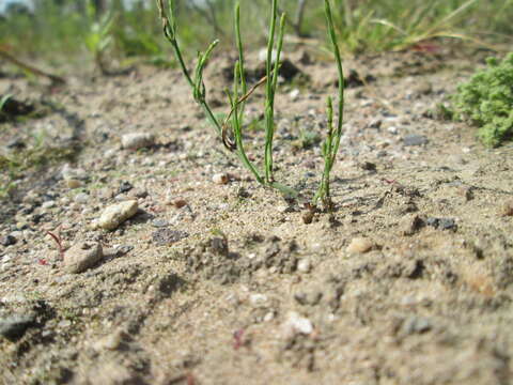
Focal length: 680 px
> What would the tiny stone fragment seen at (x=118, y=214) measure tip to tip? Tell me briefly.
Maybe 1.2 cm.
> Find the depth of the thin green plant stem seen at (x=238, y=125). Tell me briefly.
Maybe 17.6 cm.
